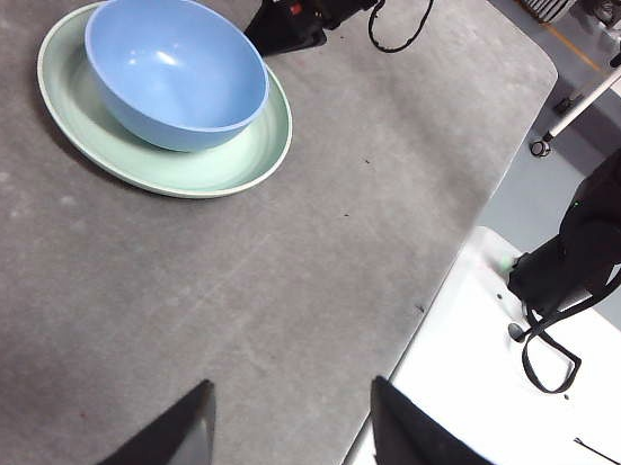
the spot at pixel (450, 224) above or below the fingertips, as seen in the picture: above
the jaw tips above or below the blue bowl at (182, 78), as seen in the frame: below
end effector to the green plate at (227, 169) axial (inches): 12.7
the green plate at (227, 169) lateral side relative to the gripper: left
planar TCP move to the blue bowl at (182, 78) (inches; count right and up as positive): -3.9, 2.8
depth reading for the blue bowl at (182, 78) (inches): 17.4
